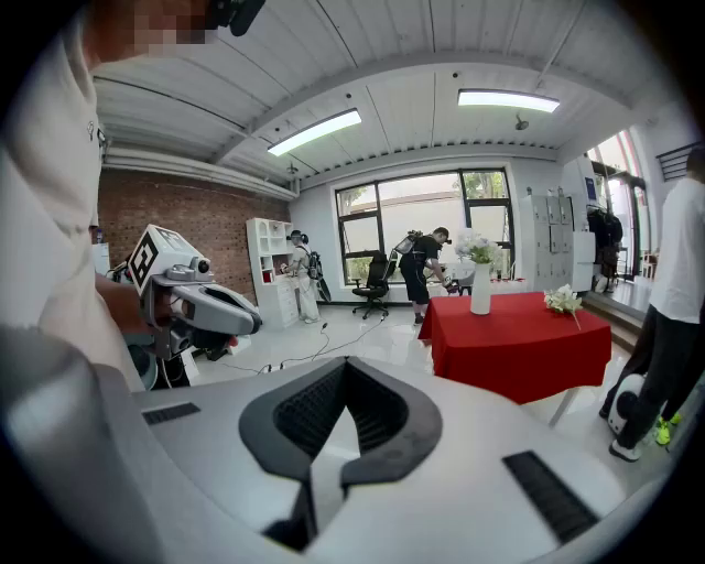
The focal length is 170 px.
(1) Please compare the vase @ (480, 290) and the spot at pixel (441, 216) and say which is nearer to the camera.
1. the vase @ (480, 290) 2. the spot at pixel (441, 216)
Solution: 1.
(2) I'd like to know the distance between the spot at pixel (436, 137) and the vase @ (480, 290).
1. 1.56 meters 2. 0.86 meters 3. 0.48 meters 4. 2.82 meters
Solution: 4.
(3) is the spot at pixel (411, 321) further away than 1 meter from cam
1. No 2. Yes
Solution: 2.
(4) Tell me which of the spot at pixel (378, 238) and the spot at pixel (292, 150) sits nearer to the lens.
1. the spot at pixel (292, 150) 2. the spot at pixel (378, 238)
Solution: 1.
